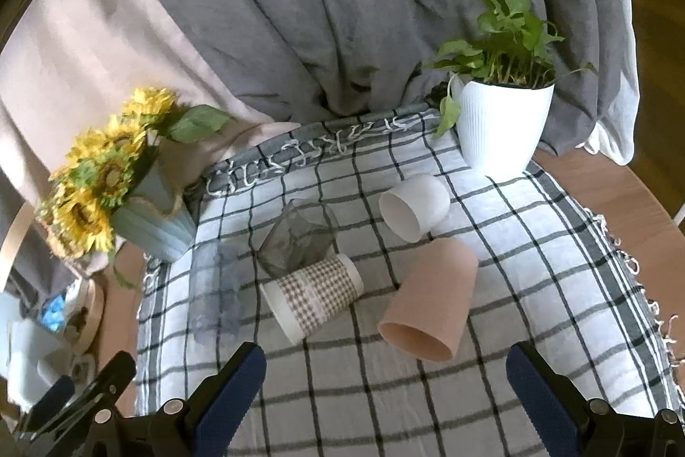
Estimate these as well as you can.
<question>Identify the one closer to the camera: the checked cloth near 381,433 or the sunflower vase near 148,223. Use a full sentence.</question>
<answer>Between the sunflower vase near 148,223 and the checked cloth near 381,433, the nearer to the camera turns out to be the checked cloth.</answer>
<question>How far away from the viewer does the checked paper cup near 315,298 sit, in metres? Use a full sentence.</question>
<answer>The estimated depth of the checked paper cup near 315,298 from the camera is 0.271 m.</answer>
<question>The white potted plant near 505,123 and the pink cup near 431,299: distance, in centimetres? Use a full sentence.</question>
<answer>Between the white potted plant near 505,123 and the pink cup near 431,299, the distance is 23.5 cm.</answer>
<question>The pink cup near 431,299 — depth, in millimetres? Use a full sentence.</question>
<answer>The pink cup near 431,299 is at a depth of 241 mm.</answer>
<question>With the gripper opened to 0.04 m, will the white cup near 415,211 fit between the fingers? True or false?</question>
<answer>False.</answer>
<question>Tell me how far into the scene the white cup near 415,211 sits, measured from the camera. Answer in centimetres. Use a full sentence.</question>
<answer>From where the picture was taken, the white cup near 415,211 is about 30.6 cm away.</answer>
